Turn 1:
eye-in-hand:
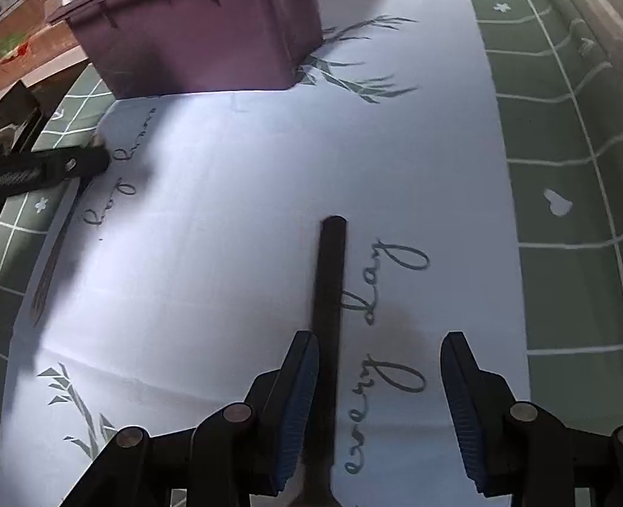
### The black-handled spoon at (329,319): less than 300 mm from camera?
yes

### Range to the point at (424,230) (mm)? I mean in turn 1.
approx. 158 mm

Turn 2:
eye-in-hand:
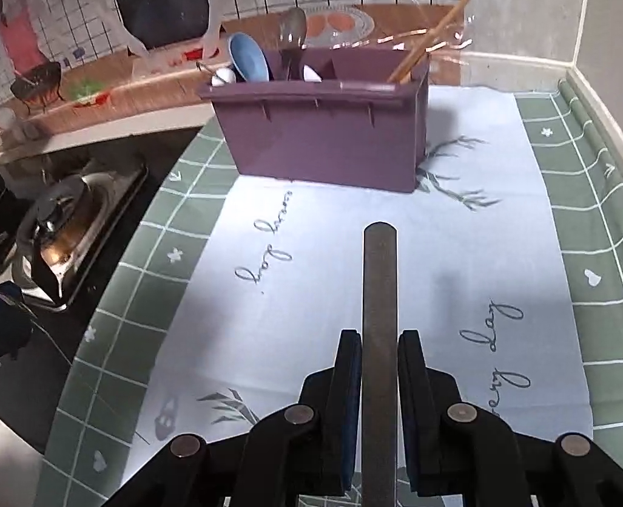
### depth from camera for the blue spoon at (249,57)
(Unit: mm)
approx. 330 mm

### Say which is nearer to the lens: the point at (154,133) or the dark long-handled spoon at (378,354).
the dark long-handled spoon at (378,354)

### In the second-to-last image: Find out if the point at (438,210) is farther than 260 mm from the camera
no

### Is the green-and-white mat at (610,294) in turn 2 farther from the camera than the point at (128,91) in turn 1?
no

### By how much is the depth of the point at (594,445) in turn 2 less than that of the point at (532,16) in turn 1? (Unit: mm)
147 mm

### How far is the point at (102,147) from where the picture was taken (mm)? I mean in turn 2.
approx. 505 mm

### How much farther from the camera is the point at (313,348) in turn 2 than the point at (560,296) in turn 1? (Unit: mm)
115 mm

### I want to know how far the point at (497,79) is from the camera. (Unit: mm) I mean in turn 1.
approx. 187 mm

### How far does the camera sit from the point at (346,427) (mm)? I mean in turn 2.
approx. 79 mm

